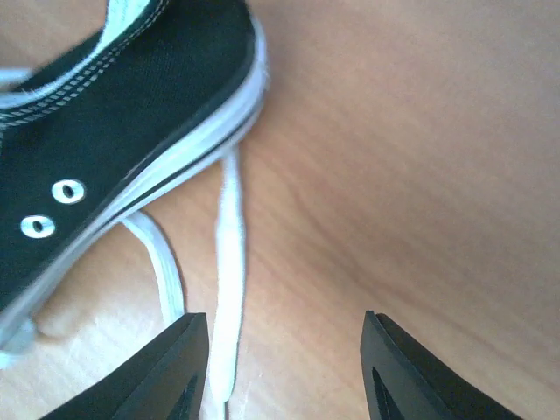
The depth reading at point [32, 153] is 12 centimeters.
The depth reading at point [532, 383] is 14 centimeters.
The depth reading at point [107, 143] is 12 centimeters.
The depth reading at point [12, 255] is 12 centimeters.
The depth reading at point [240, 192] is 16 centimeters.
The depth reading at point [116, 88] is 12 centimeters.
